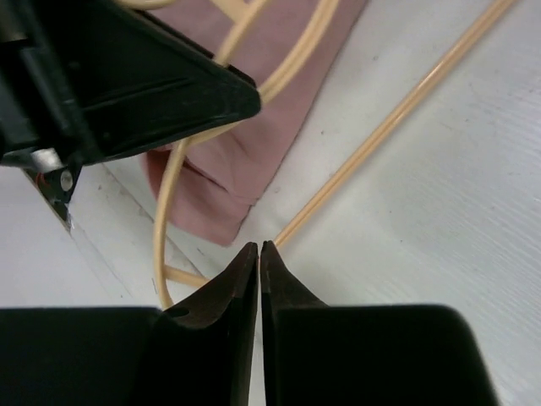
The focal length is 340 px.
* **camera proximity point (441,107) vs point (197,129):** point (197,129)
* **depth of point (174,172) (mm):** 187
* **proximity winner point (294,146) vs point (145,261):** point (294,146)
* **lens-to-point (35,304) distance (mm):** 523
